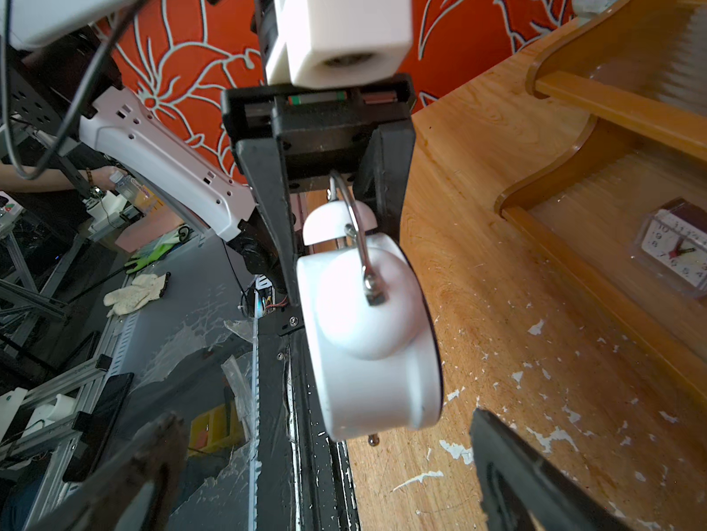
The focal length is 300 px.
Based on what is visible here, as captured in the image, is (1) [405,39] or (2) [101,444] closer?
(1) [405,39]

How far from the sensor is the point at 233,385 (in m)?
0.435

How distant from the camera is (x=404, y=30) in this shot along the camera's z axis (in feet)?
0.310

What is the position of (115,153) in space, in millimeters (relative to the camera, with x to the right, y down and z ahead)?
(-253, -110, 289)

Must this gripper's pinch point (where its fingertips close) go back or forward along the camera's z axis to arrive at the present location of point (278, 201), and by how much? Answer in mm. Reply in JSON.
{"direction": "forward", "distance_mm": 48}

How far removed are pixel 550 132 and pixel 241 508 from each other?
2.054 ft

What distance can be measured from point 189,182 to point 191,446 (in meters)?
0.340

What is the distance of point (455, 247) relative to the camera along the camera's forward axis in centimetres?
42.1

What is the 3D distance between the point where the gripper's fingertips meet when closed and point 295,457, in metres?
0.301

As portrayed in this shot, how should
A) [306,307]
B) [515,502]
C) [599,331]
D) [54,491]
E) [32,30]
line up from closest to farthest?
[515,502] → [306,307] → [32,30] → [599,331] → [54,491]

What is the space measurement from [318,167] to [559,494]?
0.155 m

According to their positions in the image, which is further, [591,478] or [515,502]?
[591,478]

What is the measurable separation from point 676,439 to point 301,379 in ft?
1.139

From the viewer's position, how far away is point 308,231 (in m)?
0.135

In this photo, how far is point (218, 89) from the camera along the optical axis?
56.8 centimetres

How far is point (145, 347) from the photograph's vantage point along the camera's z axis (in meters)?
0.576

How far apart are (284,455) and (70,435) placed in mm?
471

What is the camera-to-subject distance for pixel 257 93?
144 millimetres

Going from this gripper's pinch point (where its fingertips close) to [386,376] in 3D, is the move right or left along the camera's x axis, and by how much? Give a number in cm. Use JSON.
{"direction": "right", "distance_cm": 2.0}

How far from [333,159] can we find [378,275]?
3.50 inches

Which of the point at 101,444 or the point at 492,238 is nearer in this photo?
the point at 492,238

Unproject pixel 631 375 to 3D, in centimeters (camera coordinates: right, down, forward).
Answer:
(23.6, 8.8, 28.2)

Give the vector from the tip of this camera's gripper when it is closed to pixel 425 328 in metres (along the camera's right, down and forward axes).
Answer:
(0.034, -0.028, 0.013)

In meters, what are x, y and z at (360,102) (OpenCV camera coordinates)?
(0.003, -0.078, 0.151)

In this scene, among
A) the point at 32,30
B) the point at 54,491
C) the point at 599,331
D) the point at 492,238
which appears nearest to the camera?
the point at 32,30

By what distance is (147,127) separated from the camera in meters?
0.296

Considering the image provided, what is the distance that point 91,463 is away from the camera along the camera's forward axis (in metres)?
0.453
